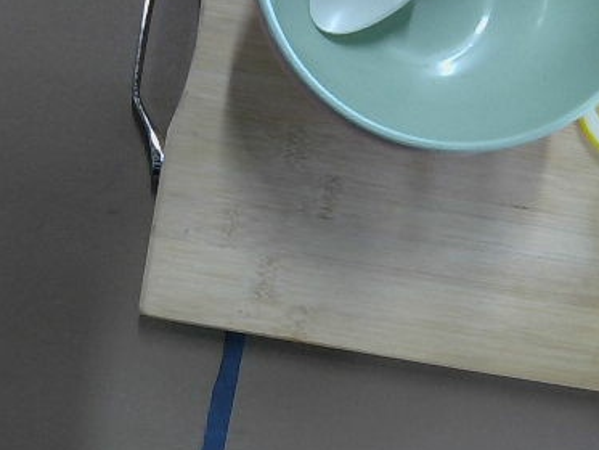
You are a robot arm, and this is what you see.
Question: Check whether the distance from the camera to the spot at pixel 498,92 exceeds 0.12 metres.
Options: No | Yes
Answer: Yes

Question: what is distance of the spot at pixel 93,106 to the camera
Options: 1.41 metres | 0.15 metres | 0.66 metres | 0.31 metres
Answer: 0.31 metres

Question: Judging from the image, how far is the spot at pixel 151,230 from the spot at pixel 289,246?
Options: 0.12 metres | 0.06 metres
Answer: 0.06 metres

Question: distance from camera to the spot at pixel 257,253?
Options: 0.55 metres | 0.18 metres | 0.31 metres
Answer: 0.31 metres

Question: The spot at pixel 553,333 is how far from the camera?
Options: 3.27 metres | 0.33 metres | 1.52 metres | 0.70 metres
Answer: 0.33 metres

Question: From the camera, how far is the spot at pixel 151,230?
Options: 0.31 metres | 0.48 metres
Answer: 0.31 metres

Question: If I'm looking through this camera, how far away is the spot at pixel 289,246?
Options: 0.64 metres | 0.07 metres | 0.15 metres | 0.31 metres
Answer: 0.31 metres

